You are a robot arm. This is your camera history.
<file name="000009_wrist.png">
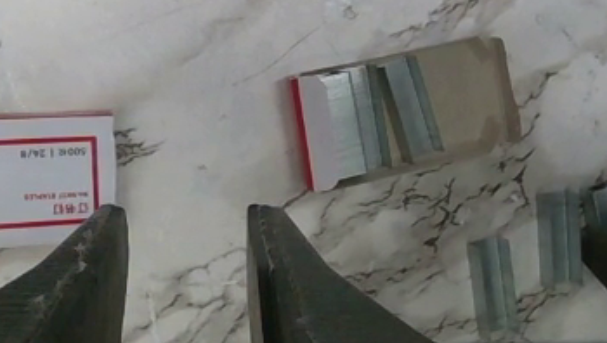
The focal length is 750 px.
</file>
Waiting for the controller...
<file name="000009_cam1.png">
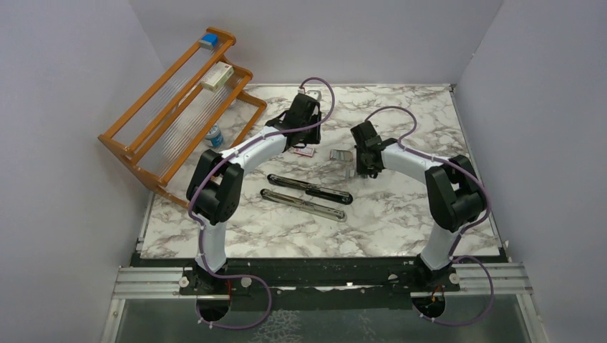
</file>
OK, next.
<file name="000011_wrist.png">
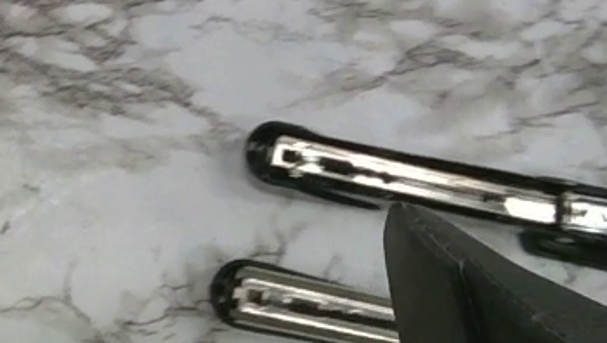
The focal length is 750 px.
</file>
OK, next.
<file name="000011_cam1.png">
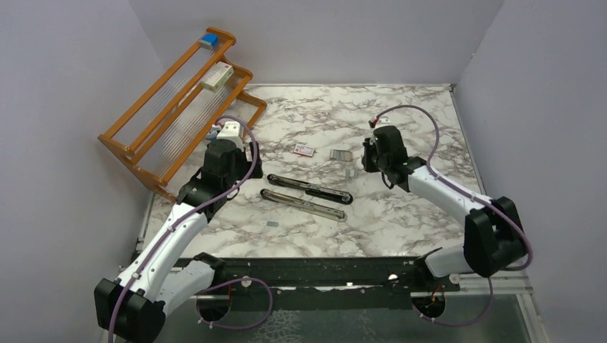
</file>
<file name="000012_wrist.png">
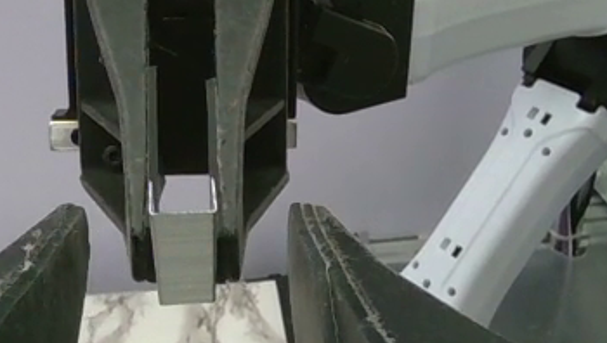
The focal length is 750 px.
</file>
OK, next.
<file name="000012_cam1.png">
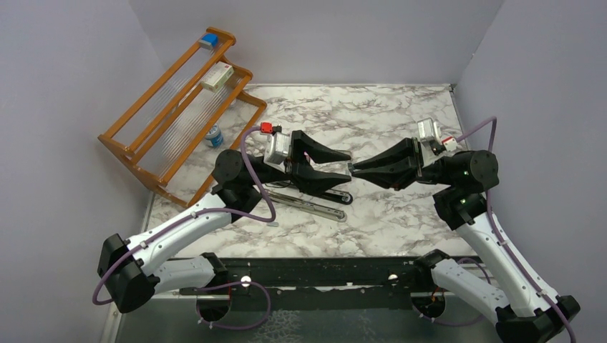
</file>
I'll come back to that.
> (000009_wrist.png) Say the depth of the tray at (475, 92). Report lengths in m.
The depth of the tray at (475, 92) is 0.266 m.
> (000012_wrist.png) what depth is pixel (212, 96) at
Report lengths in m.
The camera's distance to pixel (212, 96) comes out to 0.180 m.
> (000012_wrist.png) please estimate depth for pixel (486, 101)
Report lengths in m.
The z-distance from the camera to pixel (486, 101) is 0.799 m.
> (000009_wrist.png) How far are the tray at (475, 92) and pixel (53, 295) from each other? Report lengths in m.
A straight line from the tray at (475, 92) to pixel (53, 295) would be 0.199 m long.
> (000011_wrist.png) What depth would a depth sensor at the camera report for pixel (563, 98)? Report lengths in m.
Pixel (563, 98) lies at roughly 0.375 m from the camera.
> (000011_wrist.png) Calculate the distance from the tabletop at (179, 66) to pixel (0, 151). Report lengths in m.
Going straight from the tabletop at (179, 66) to pixel (0, 151) covers 0.086 m.
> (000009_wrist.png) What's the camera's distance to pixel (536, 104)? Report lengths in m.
Along the camera's viewing axis, pixel (536, 104) is 0.286 m out.
